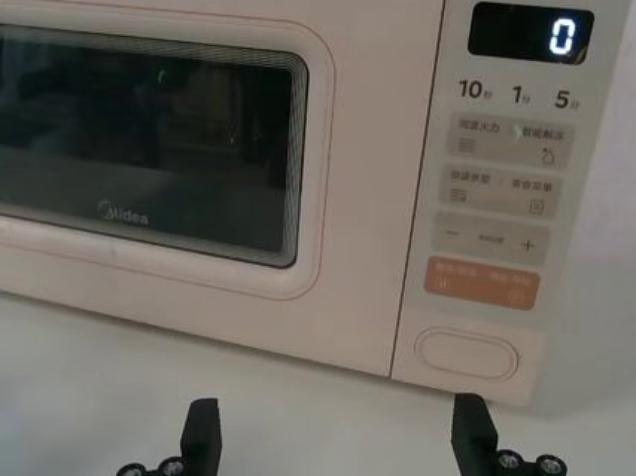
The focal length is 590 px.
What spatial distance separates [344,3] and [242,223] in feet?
0.454

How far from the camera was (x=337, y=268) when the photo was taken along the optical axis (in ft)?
1.104

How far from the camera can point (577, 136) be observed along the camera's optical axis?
10.91 inches

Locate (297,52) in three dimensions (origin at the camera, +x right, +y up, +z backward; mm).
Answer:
(-11, 94, -295)

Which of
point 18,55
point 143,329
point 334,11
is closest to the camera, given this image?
point 334,11

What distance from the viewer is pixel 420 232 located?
314 mm

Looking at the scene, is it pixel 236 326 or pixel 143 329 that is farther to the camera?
pixel 143 329

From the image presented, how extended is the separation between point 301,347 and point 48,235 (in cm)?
18.2

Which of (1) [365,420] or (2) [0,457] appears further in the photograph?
(1) [365,420]

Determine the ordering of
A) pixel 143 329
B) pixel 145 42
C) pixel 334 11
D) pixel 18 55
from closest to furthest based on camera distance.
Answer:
pixel 334 11 → pixel 145 42 → pixel 18 55 → pixel 143 329

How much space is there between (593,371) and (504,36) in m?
0.251

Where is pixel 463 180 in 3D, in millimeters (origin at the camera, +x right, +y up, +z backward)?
(74, 29, -298)

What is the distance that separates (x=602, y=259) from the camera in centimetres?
64.5

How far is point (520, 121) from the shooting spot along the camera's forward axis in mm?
280

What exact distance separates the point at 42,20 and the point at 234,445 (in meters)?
0.258

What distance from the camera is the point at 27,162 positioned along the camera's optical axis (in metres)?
0.369

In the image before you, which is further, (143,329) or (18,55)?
(143,329)

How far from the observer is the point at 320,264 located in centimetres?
33.8

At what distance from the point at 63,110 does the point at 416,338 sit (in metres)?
0.249

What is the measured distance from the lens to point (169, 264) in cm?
36.5

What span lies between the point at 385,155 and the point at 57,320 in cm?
25.7

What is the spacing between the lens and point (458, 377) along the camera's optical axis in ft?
1.126

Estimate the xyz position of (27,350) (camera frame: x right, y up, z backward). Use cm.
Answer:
(-18.6, -7.2, -37.2)
